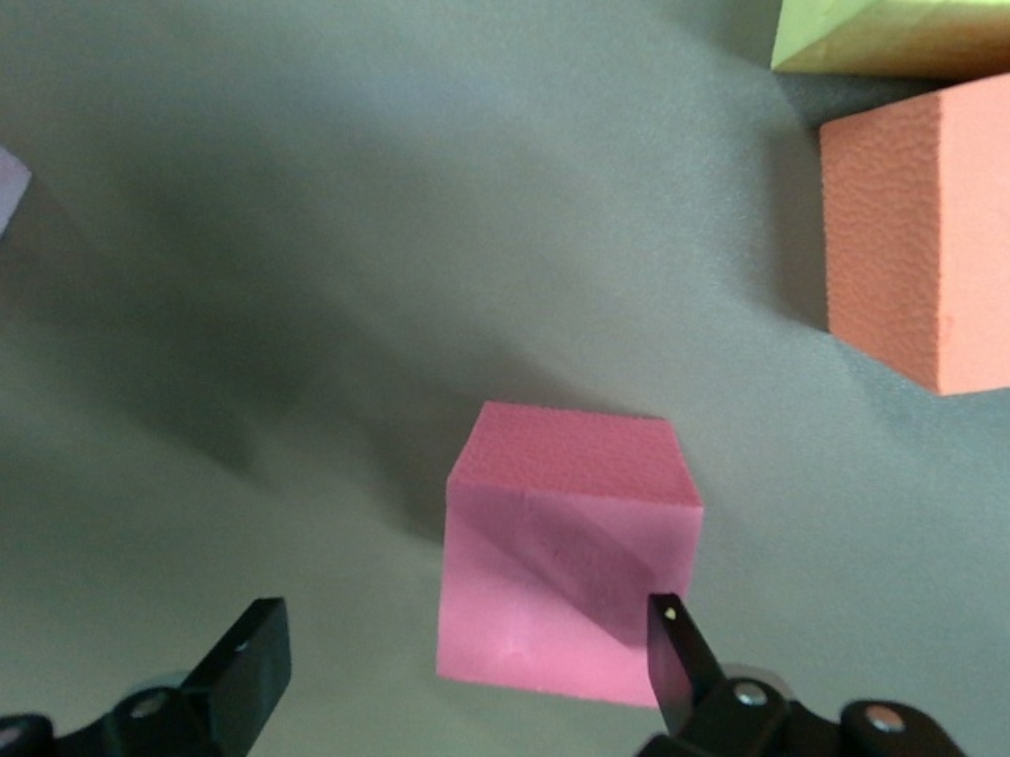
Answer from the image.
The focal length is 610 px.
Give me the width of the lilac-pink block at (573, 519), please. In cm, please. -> That'd be about 5.7 centimeters.
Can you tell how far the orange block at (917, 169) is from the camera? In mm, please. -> Approximately 119 millimeters.
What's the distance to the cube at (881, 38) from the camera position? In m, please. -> 0.126 meters from the camera.
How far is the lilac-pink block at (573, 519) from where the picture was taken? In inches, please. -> Roughly 5.5 inches.
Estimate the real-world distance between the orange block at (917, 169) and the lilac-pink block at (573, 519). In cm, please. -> About 10.1 centimeters, straight-line.
